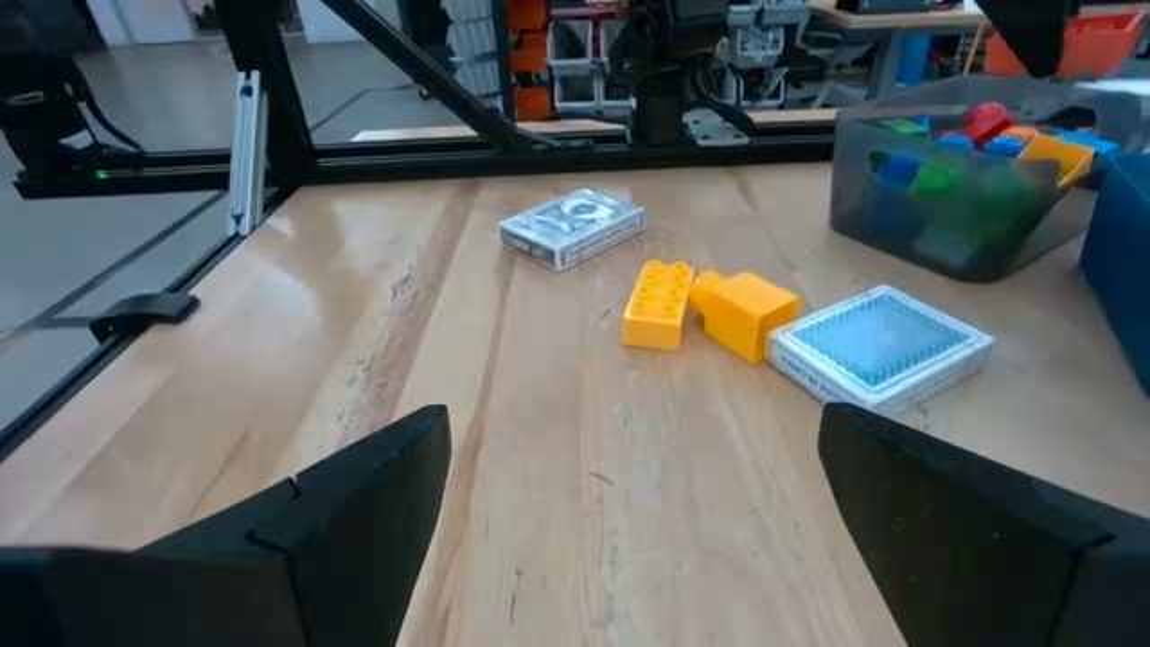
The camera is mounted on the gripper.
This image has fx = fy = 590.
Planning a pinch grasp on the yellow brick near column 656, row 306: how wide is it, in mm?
Close to 31 mm.
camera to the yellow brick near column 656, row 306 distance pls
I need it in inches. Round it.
13 in from the camera.
